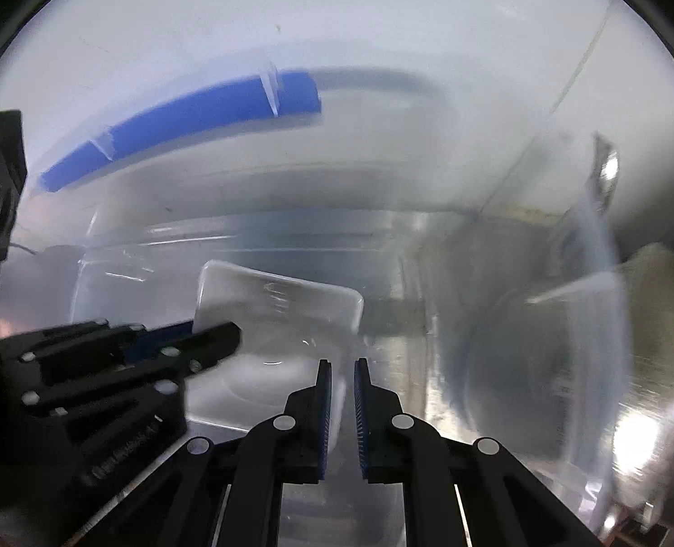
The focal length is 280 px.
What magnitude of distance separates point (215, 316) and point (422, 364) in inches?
5.10

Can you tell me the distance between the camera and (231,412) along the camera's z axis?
0.14 metres

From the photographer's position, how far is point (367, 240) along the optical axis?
0.603ft

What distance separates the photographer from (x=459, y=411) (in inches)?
5.98

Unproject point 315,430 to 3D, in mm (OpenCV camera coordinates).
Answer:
(-7, 49, 77)

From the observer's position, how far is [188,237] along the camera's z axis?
0.20m

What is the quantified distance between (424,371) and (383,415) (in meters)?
0.09

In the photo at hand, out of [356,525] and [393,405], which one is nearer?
[393,405]

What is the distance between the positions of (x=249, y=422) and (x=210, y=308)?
7.0cm

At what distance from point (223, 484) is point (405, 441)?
0.05 meters

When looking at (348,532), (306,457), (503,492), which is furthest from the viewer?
(348,532)

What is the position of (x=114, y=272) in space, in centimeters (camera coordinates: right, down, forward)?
(-21.2, -0.6, 20.4)

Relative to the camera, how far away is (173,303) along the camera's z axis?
0.19 meters

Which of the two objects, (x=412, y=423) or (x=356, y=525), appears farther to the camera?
(x=356, y=525)

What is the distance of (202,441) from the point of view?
0.06 m

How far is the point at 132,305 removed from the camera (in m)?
0.19

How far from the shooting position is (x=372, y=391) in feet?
0.32

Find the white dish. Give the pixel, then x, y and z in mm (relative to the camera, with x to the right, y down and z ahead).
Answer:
(276, 310), at (-35, 21, 158)
